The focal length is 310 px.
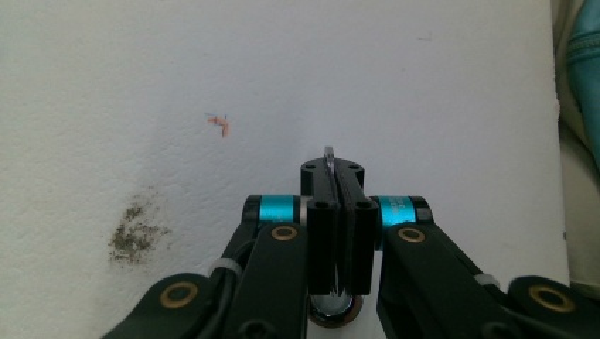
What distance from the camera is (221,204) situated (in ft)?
0.404

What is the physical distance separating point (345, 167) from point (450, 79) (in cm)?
7.9

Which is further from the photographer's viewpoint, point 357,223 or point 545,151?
point 545,151

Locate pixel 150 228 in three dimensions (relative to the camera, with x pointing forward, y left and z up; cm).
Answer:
(12.0, 5.8, -2.4)

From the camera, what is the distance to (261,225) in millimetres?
84

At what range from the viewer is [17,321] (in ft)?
0.363

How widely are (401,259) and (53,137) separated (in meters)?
0.145

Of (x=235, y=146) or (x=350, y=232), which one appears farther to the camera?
(x=235, y=146)

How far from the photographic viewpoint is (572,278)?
267 mm

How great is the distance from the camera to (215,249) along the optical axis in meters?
0.119

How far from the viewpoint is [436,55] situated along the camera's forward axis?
142mm

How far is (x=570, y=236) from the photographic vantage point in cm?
26.6

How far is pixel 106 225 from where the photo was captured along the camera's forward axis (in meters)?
0.120

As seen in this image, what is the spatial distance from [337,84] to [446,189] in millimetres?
65

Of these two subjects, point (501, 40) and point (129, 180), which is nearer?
point (129, 180)

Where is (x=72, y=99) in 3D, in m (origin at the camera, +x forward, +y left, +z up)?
(0.133, 0.099, 0.030)

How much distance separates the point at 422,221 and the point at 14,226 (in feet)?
0.489

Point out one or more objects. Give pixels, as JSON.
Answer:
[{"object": "thin metal ring", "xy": [327, 151]}]
